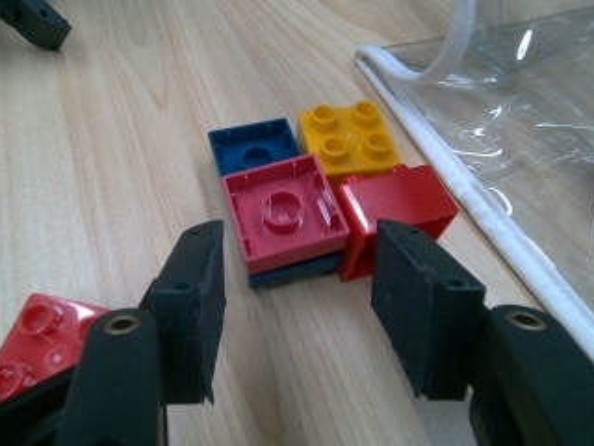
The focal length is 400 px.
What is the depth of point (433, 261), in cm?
7.7
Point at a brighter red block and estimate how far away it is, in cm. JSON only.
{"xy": [401, 196], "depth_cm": 12.0}
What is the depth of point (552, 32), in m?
0.213
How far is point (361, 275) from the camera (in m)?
0.138
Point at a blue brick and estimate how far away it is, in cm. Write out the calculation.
Pixel: (255, 144)
Edge pixels: (214, 154), (292, 133)
Size in the image = sqrt((292 - 214)^2 + (154 - 133)^2) = 81 px
True size ≈ 3.1 cm
Distance = focal length * true size / size in the image = 400 * 3.1 / 81 = 15.3 cm
